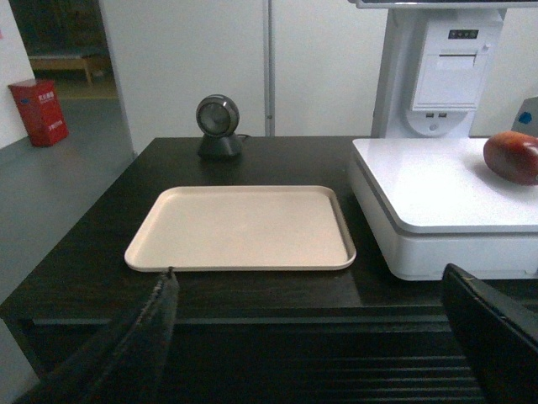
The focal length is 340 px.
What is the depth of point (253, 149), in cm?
79.8
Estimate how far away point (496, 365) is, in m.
0.08
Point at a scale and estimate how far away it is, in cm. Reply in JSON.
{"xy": [424, 96], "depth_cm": 59.9}
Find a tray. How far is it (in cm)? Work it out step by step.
Pixel: (197, 227)
Opposite edges: (138, 229), (346, 227)
Size in pixels = √((346 − 138)² + (229 − 227)²) = 208 px
Physical size ≈ 30.4 cm
Depth = focal length × physical size / size in pixels = 340 × 30.4 / 208 = 49.7 cm
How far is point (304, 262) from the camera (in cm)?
44.1
